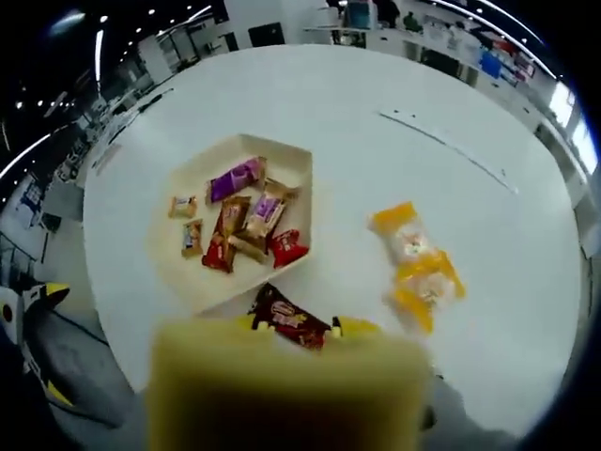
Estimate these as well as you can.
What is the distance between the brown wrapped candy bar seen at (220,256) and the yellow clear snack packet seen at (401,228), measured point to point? 17.0 centimetres
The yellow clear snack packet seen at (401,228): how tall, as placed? 1.9 centimetres
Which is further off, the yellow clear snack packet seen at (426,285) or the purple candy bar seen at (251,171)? the purple candy bar
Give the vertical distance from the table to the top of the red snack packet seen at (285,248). 2.9 centimetres
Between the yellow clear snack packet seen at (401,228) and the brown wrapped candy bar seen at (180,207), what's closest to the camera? the yellow clear snack packet
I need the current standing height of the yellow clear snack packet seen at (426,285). 1.9 centimetres
